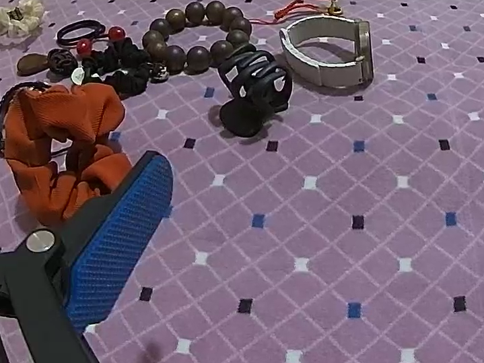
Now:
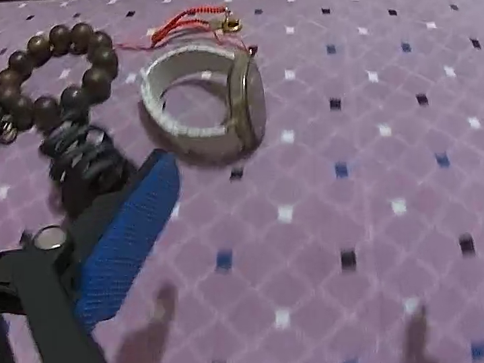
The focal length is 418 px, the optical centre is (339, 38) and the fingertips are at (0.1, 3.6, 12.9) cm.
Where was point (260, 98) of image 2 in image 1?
[373, 50]
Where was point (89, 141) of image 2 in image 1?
[266, 59]
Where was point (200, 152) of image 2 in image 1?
[331, 85]
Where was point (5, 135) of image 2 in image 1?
[159, 75]
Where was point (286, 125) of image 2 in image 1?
[389, 71]
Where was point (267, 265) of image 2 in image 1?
[390, 149]
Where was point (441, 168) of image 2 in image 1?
out of view
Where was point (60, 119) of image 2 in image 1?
[209, 64]
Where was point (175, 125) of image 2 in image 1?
[315, 62]
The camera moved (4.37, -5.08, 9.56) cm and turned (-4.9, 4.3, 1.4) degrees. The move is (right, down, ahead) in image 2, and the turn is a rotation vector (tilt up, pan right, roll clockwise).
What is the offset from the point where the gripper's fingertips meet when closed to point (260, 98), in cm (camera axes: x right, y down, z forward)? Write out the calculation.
Match in image 1: (373, 50)
Lens distortion: small
Corrected for the turn = (373, 50) rotated by (4.9, -4.3, -1.4) degrees = (341, 14)
Disparity in y = 14 - 98 = -84 px
Pixels from centre = 14 - 38 = -24 px
Depth = (focal length × move down - pixels from centre × move ahead) / disparity = (418 × (-5.08) - (-24) × 9.56) / (-84) = (-2123.44 - (-229.44)) / (-84) = -1894 / (-84) = 22.5 cm
Right of the camera = (x - centre x) × depth / focal length = (260 - 339) × 22.5 / 418 = -4.3 cm
Down from the camera = (y - centre y) × depth / focal length = (98 - 38) × 22.5 / 418 = 3.2 cm
Offset = (right, down, depth) - fingertips = (-4.3, 3.2, 22.5) - (0.1, 3.6, 12.9) = (-4.4, -0.4, 9.6) cm
Between the fingers? no
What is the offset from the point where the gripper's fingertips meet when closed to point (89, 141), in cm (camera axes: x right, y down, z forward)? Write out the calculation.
Match in image 1: (266, 59)
Lens distortion: too large to triangulate
Depth by eye ≈ 15.2 cm
Right of the camera ≈ -10.7 cm
Down from the camera ≈ 4.4 cm
Offset = (right, down, depth) - fingertips = (-10.7, 4.4, 15.2) - (0.1, 3.6, 12.9) = (-10.8, 0.8, 2.3) cm
Between the fingers? no
